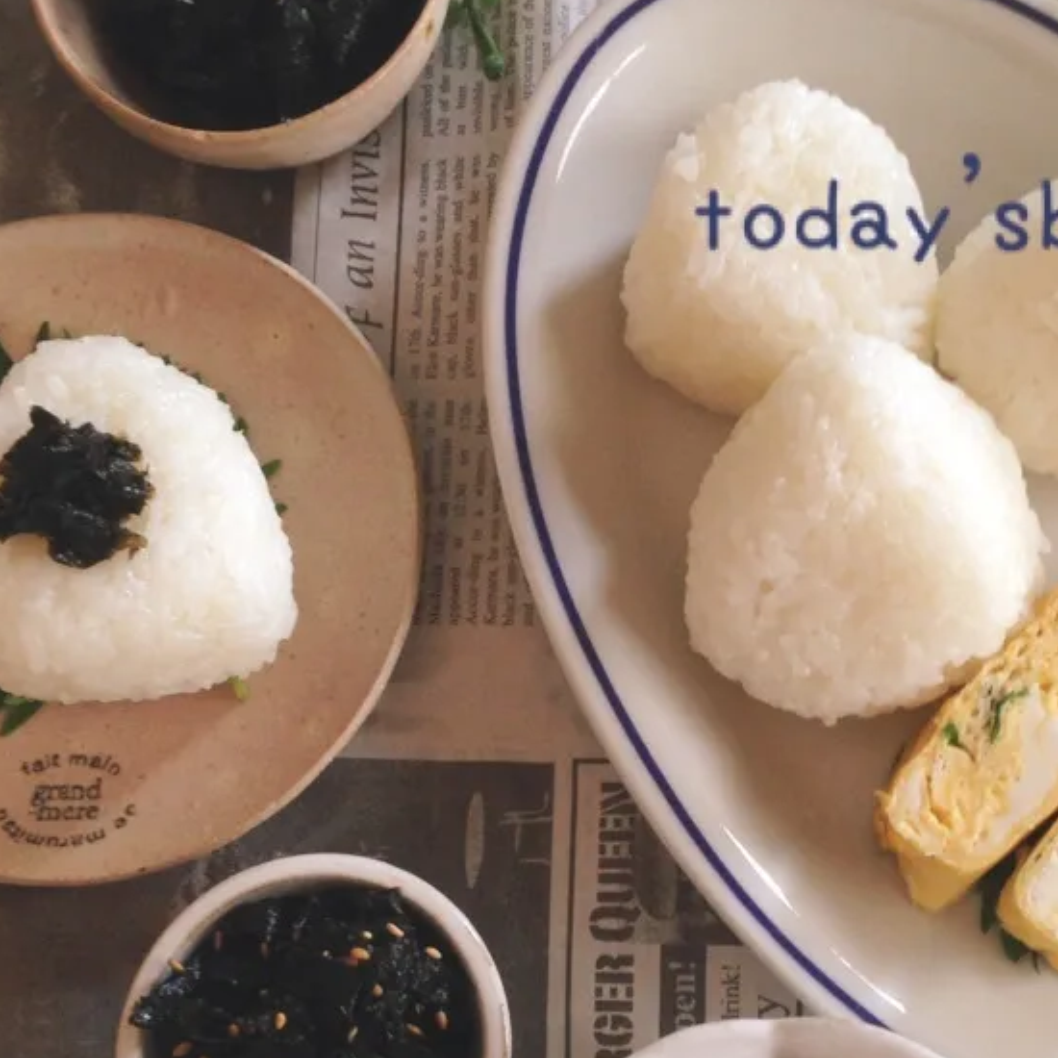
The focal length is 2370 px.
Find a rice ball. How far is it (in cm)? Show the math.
Pixel: (858, 539)
Edges: (781, 708), (932, 370)
Apparent size = √((932 - 781)² + (708 - 370)²) = 370 px
True size ≈ 6.8 cm
Distance from the camera = focal length · true size / apparent size = 2370 · 6.8 / 370 = 43.6 cm
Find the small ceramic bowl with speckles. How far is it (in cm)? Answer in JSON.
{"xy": [312, 1053], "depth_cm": 42.4}
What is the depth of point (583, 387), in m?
0.458
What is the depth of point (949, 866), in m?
0.443
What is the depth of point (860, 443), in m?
0.431
